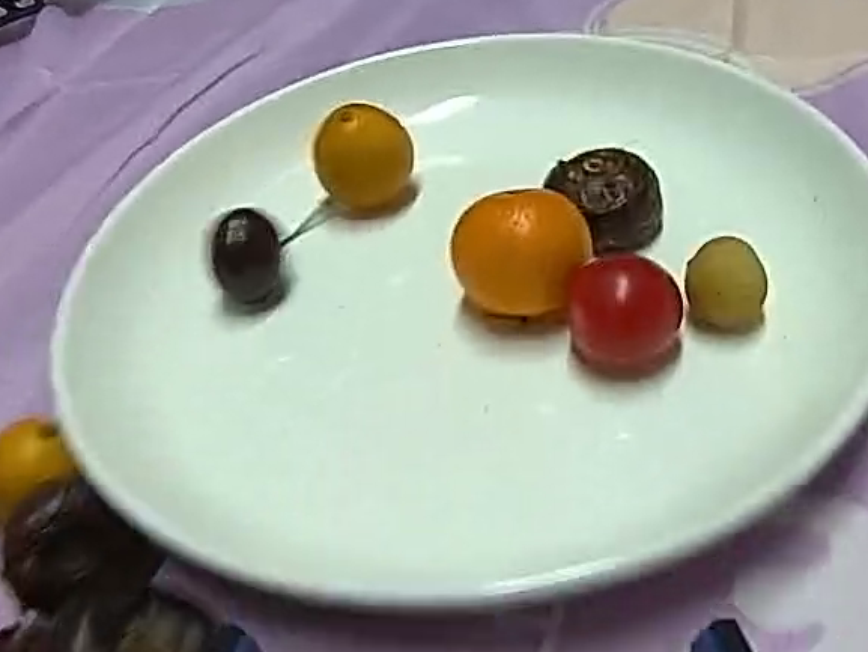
If the white plate seen at 223,506 marks the destination, how far should the red tomato seen at 623,312 travel left/right, up/down and forward/back as the camera sees it?
[A] left: 0.107 m, down: 0.052 m and back: 0.003 m
[B] right: 0.107 m, down: 0.052 m and back: 0.003 m
[C] left: 0.107 m, up: 0.052 m and back: 0.003 m
[D] right: 0.107 m, up: 0.052 m and back: 0.003 m
Answer: A
relative to the red tomato seen at 623,312, is the cherry left or right in the picture?
[A] left
[B] right
Answer: A
Is the red tomato seen at 623,312 too wide for the jaws at an opening of 0.01 m?
[A] No
[B] Yes
Answer: B
